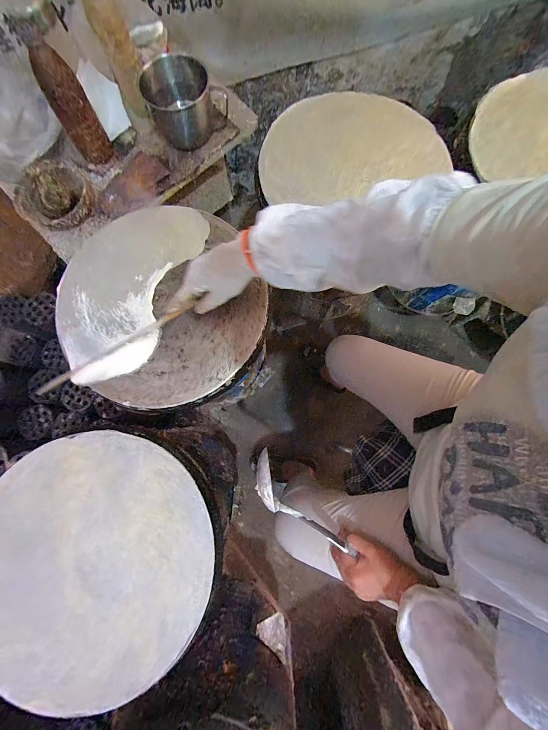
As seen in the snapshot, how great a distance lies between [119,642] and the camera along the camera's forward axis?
384 millimetres

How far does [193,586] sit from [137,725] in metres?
0.226

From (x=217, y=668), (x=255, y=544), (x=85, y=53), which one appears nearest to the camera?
(x=217, y=668)

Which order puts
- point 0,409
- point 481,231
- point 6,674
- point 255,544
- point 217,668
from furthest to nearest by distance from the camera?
point 255,544 → point 0,409 → point 217,668 → point 6,674 → point 481,231

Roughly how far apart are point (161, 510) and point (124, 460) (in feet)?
0.330

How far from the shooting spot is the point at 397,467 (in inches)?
22.75

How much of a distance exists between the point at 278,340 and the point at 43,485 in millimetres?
883

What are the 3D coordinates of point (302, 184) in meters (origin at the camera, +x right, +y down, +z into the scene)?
(0.056, -0.347, 0.511)

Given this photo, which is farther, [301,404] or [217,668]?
[301,404]

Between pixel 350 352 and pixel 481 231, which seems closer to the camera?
pixel 481 231

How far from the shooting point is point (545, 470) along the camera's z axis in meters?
0.211

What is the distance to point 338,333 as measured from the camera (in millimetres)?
1192

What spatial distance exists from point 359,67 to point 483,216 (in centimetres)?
102.8

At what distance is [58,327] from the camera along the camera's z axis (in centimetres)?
49.2

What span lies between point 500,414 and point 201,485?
41.0cm

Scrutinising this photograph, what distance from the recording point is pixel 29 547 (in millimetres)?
398

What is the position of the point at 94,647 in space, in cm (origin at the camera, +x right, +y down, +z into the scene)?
(-25.7, 40.4, 38.0)

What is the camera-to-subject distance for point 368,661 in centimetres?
82.0

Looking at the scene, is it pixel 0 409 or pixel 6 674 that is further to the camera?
pixel 0 409

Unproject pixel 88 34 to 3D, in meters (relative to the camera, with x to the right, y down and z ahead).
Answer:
(-0.401, -0.712, 0.572)

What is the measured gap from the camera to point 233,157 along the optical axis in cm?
105.8

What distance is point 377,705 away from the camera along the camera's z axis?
2.351ft

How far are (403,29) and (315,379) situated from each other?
3.681ft
